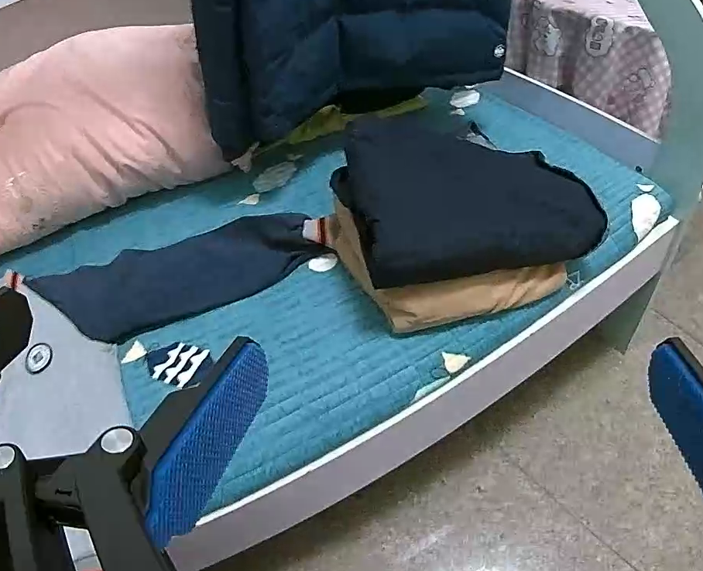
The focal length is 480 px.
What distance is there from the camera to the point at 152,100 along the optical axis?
0.73 metres

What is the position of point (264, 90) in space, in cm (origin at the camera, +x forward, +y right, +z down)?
(64.8, -13.7, -27.7)

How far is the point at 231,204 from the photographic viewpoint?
0.81m

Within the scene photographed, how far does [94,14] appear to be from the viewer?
990mm

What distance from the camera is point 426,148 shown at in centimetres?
61.7

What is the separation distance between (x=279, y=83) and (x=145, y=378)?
45.3 centimetres

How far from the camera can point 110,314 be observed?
2.105 ft

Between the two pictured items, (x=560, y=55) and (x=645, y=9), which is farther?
(x=560, y=55)

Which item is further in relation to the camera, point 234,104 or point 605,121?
point 605,121

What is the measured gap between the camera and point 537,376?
3.317ft

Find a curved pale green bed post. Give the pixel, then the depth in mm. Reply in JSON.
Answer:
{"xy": [672, 31], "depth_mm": 577}

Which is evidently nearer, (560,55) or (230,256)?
(230,256)

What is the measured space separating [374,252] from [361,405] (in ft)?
0.57

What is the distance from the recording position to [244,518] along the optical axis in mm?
501

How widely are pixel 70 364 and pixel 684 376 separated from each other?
0.69m

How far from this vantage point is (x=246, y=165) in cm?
83.8

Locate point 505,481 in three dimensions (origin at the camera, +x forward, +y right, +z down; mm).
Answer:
(851, 280, 397)

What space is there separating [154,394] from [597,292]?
2.135 feet
